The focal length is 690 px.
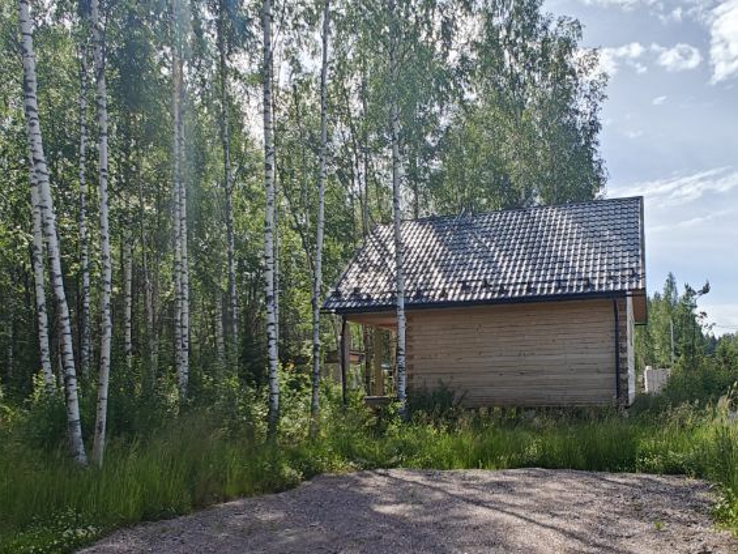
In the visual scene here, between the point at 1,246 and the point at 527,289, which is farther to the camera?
the point at 1,246

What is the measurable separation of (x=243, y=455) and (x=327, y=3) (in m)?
7.41

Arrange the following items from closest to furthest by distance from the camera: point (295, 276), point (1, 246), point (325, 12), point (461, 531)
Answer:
point (461, 531) < point (325, 12) < point (1, 246) < point (295, 276)

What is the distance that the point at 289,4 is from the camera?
12.8m

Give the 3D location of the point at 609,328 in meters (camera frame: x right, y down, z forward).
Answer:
(4.31, 0.92, 11.98)

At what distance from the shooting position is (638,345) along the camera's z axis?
35.9 m

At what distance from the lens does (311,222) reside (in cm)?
2141

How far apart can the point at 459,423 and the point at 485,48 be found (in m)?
8.95

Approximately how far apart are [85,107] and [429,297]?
668cm

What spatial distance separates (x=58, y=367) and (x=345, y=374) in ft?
26.8

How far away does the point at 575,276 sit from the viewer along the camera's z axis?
12.4m

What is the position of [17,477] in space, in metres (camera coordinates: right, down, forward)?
(-3.14, 1.80, 6.37)

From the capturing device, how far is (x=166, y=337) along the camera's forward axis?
2463 centimetres

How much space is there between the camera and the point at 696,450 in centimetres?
750

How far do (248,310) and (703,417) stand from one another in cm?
2239

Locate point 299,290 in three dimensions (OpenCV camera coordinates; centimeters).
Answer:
(-235, 47, 2410)

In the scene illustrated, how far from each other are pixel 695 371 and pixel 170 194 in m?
14.2

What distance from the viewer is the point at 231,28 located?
10.9 m

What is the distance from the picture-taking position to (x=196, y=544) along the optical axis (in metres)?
5.36

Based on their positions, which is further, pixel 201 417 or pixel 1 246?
pixel 1 246

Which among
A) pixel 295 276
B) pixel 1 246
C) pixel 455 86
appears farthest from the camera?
pixel 295 276

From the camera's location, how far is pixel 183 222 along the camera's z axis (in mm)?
13219

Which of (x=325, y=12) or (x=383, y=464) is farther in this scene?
(x=325, y=12)
